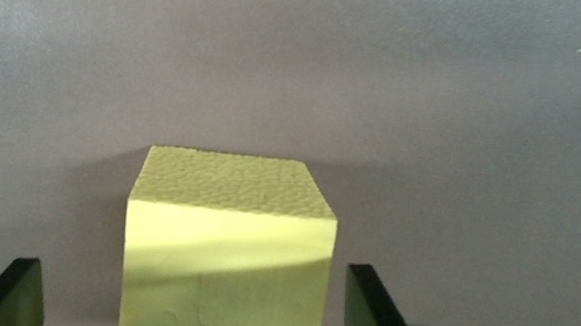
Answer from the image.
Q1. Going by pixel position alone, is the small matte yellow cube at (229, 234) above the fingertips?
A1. yes

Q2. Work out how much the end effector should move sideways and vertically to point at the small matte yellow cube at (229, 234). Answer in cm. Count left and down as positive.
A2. [-1.1, -2.5]

